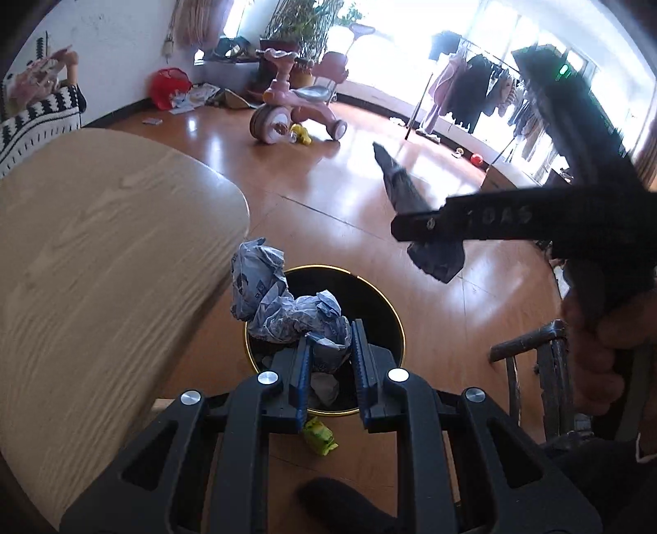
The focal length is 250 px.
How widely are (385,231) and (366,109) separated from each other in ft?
7.759

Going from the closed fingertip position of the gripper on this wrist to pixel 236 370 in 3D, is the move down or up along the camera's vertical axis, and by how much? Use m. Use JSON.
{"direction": "down", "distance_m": 0.199}

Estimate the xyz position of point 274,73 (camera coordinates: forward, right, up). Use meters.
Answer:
(1.658, -0.469, 1.651)

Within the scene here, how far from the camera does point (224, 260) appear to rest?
0.154m

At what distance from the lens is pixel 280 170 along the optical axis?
43.71 inches

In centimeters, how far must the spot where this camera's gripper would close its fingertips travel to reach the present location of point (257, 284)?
4.7

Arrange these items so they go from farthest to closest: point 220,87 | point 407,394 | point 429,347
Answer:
point 220,87, point 429,347, point 407,394

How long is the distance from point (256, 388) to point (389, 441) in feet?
1.921

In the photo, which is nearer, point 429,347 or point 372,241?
point 429,347

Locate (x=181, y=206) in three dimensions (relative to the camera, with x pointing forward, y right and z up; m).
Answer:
(0.173, -0.118, 0.048)

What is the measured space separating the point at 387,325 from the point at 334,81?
1.524 m

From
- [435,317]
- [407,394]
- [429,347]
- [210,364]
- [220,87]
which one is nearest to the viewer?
[407,394]

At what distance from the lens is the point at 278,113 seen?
1.128 meters

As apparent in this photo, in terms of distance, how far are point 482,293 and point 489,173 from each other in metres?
1.473

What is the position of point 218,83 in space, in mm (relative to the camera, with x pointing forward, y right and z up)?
(1704, -1020, 1693)

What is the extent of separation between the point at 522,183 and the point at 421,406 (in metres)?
2.460

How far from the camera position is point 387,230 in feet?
3.343

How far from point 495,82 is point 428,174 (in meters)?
1.191

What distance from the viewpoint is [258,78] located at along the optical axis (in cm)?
172.9

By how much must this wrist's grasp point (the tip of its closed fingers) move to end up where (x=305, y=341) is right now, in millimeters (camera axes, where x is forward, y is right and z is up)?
(-25, -10, 2)

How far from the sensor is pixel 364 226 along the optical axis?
38.91 inches

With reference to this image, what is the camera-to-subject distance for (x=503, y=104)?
145.7cm

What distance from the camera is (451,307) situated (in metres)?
0.835

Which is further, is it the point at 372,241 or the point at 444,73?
the point at 444,73

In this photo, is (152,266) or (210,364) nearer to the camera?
(152,266)

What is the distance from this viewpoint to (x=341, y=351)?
108 mm

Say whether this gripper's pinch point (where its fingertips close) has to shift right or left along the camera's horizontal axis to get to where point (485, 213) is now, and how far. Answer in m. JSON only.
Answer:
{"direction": "right", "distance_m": 0.062}
